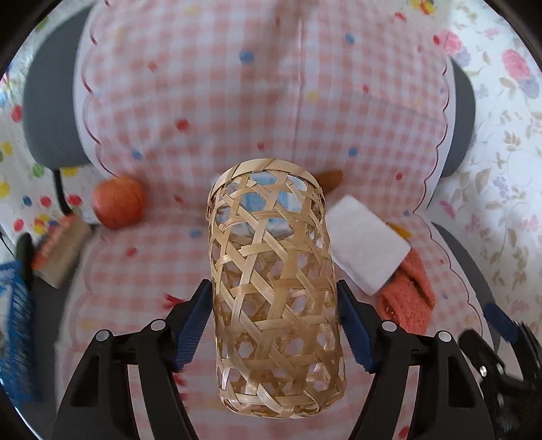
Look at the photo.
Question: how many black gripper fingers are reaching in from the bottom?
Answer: there are two gripper fingers.

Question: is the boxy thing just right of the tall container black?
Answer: no, it's white

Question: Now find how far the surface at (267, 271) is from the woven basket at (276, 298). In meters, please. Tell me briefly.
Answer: Somewhere around 0.013 m.

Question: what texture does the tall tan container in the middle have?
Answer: woven

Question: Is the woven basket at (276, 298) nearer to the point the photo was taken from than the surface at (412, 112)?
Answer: yes

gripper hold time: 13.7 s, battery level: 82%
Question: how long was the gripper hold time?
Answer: 13.7 s

